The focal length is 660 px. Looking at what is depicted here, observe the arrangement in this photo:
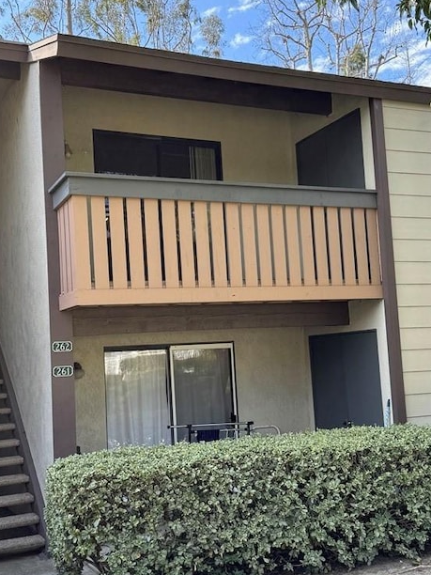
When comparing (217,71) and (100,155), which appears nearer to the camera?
(217,71)

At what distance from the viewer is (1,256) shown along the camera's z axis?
9043 millimetres

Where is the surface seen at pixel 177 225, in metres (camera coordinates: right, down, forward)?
(-0.38, -0.63, 6.68)

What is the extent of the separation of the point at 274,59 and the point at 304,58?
36.1 inches

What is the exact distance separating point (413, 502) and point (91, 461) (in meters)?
2.78

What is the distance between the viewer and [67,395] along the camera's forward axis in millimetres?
6361

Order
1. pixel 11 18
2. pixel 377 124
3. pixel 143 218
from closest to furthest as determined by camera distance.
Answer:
1. pixel 143 218
2. pixel 377 124
3. pixel 11 18

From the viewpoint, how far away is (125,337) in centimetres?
831

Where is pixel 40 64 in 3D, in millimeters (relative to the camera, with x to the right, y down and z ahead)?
(-1789, -2284, 6764)

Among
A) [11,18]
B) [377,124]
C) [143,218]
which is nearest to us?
[143,218]

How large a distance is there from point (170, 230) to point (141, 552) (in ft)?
10.1

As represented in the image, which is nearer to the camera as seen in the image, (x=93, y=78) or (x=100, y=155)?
(x=93, y=78)

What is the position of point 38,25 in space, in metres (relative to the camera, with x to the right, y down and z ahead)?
(-5.19, -7.69, 19.41)

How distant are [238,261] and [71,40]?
9.00ft

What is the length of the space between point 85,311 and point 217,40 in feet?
53.7

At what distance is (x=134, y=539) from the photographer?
488cm

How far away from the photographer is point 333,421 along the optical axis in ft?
27.7

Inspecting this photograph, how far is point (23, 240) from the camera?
7711 millimetres

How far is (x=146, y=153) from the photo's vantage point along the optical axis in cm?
884

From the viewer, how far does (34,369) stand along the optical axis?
282 inches

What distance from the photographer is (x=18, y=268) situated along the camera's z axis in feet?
26.1

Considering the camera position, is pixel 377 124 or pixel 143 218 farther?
pixel 377 124

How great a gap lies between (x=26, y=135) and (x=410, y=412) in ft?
17.5
